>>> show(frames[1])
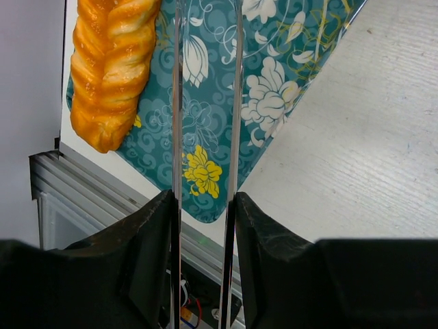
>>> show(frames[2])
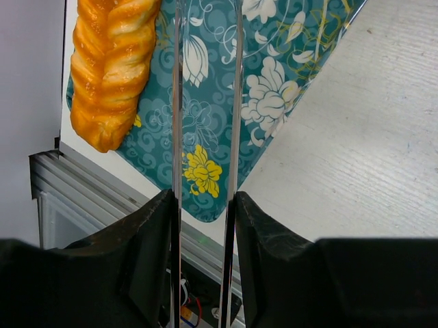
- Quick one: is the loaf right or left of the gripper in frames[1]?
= left
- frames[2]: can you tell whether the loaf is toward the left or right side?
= left
